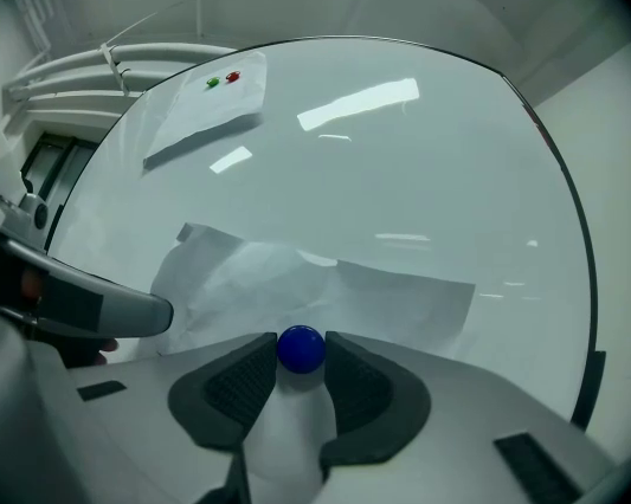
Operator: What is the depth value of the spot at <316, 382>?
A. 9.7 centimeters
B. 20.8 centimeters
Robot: A.
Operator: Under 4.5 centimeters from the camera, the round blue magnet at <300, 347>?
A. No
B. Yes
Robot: A.
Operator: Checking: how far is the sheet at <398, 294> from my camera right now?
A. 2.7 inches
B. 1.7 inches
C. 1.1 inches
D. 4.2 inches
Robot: D.
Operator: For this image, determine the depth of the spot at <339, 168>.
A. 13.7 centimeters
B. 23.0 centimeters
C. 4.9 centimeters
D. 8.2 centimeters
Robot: A.
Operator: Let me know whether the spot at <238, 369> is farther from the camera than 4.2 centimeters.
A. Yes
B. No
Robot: A.
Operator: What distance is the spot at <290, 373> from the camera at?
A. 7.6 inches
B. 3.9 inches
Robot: B.
